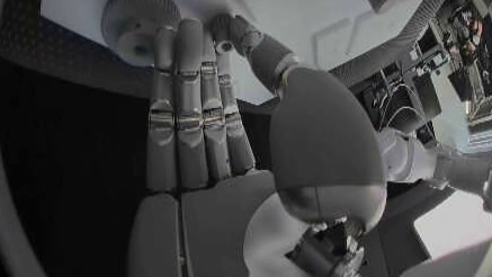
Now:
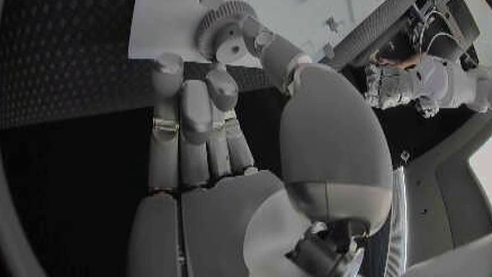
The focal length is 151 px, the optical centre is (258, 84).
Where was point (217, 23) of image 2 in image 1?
[121, 8]
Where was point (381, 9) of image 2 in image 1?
[348, 65]
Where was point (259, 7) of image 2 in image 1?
[188, 7]
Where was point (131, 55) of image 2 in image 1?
[41, 15]
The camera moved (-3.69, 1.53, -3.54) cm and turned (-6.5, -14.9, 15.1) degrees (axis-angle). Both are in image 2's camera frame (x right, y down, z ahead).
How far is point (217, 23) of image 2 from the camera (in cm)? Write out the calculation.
Match in image 1: (121, 8)
Lens distortion: too large to triangulate
Depth by eye ≈ 11.3 cm
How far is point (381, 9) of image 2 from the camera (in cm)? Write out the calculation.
Match in image 1: (348, 65)
Lens distortion: too large to triangulate
Depth by eye ≈ 30.6 cm
